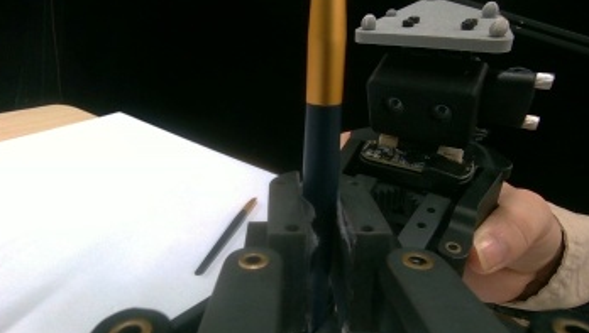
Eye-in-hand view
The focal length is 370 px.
Q1. Tell me the distance from the camera to pixel (364, 274). Roughly is fine.
A1. 7 cm.

Q2. Tell me how far into the scene pixel (371, 39) sits, measured from the camera. Roughly is fine.
A2. Estimated at 14 cm.

Q3. Determine the distance from pixel (195, 154) to pixel (371, 39). Roughly is fine.
A3. 39 cm or so.

Q4. camera to pixel (102, 119) distance pls
Roughly is fine.
A4. Its depth is about 50 cm.

Q5. Check if pixel (195, 154) is closer to camera than pixel (181, 185). Answer yes or no.
A5. No.

